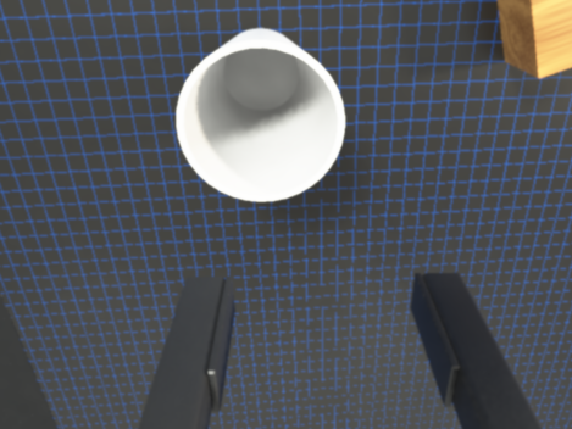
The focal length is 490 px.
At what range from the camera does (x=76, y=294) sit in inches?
16.19

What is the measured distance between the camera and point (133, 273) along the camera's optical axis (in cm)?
40.4

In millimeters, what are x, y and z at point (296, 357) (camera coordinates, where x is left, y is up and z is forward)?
(-11, -136, 460)

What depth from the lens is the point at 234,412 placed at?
493 mm

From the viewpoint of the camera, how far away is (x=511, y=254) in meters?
0.412

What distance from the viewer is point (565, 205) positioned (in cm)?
39.0

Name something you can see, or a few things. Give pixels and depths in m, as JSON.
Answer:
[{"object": "cup", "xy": [260, 117], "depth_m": 0.327}, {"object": "block", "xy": [559, 18], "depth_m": 0.274}]

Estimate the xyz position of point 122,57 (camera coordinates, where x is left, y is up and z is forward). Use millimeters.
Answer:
(106, 102, 320)

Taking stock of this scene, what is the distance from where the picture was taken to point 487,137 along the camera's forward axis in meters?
0.358

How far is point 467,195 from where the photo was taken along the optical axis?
1.252 ft

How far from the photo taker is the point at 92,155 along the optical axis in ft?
1.154

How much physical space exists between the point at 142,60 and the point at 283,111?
0.098 m
